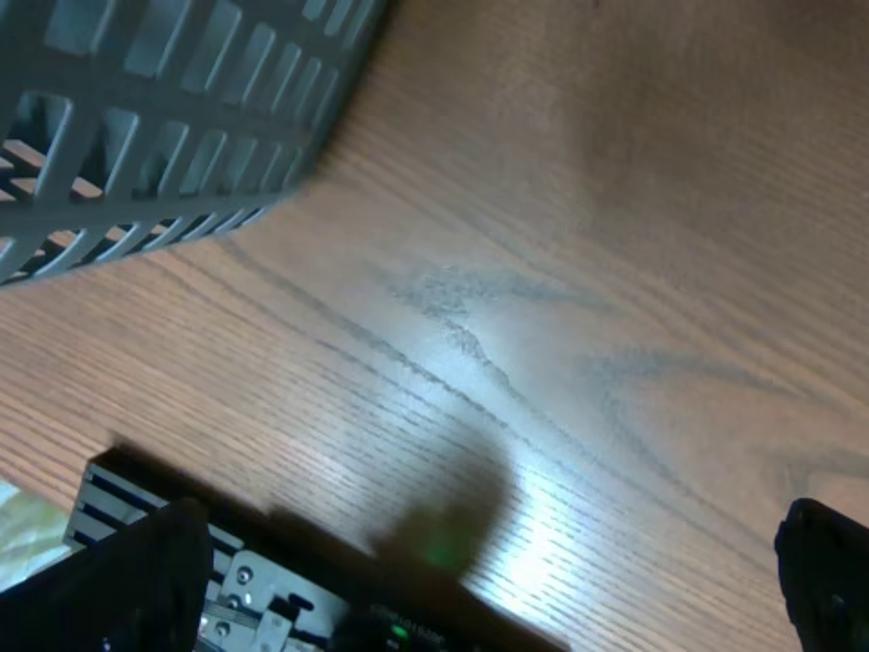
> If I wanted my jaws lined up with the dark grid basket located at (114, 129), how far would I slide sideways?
It comes to 3.8in to the left.
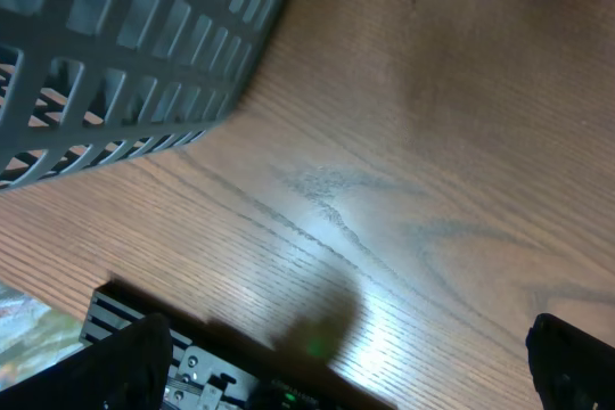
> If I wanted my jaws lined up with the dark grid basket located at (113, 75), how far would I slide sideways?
It comes to 3.8in to the left.
